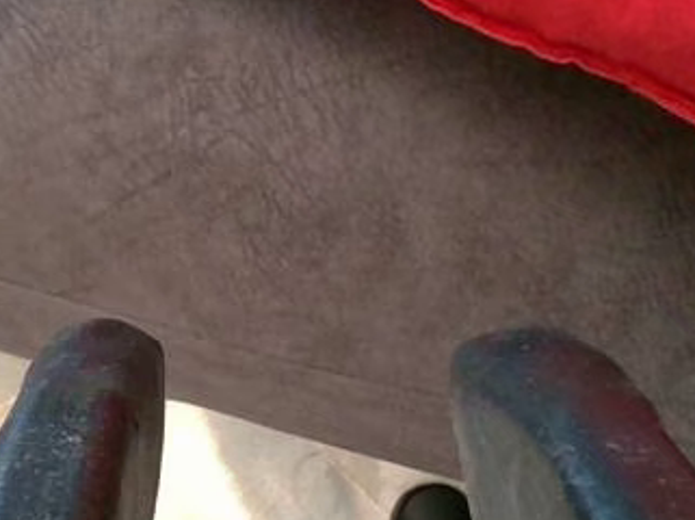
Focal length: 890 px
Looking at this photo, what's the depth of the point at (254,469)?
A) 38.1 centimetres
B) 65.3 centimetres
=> B
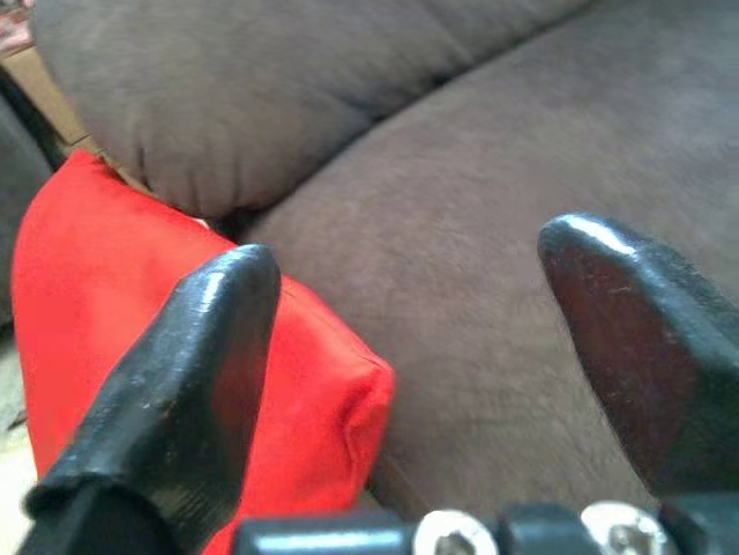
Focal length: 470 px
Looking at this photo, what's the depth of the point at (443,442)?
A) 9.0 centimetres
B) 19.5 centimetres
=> B
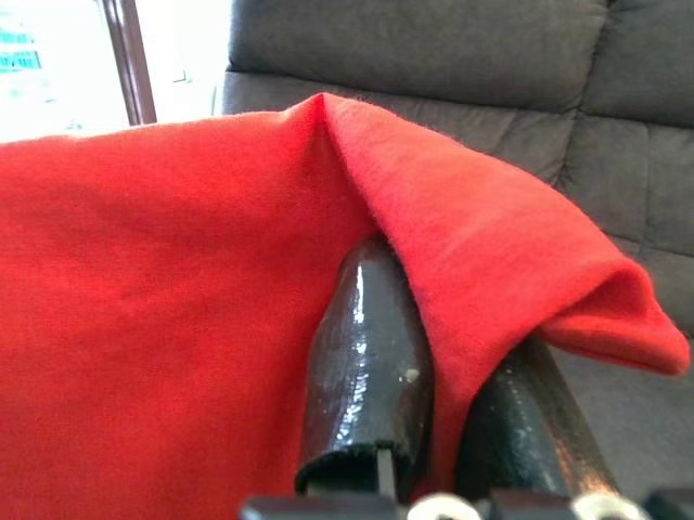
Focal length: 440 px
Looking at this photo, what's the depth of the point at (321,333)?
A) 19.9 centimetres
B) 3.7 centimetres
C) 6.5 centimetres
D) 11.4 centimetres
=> C
